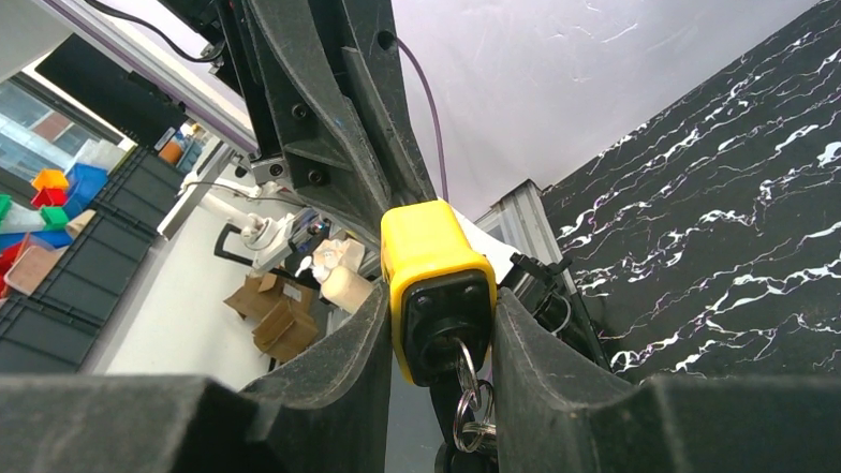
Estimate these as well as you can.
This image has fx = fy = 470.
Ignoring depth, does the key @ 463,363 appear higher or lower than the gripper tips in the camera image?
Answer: Lower
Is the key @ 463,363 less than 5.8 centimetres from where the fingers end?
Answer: Yes
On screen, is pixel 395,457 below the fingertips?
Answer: Yes
